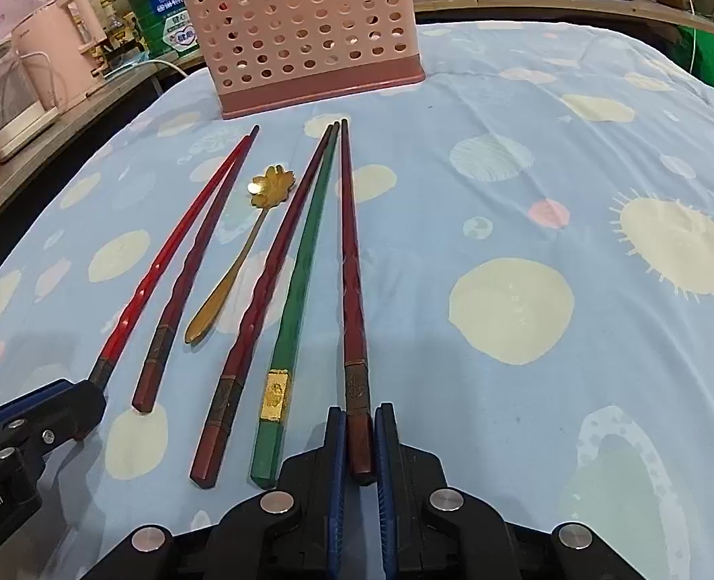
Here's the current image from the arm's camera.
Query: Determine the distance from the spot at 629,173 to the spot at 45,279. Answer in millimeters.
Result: Roughly 375 millimeters in a straight line.
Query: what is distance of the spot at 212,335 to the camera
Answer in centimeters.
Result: The camera is 16.4 centimeters from the spot at 212,335.
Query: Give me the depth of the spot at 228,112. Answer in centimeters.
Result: Close to 34.3 centimeters.
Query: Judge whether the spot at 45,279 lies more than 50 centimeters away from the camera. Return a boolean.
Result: false
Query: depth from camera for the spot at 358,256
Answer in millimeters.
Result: Around 176 millimeters.
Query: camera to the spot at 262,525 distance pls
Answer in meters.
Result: Maybe 0.066 meters.
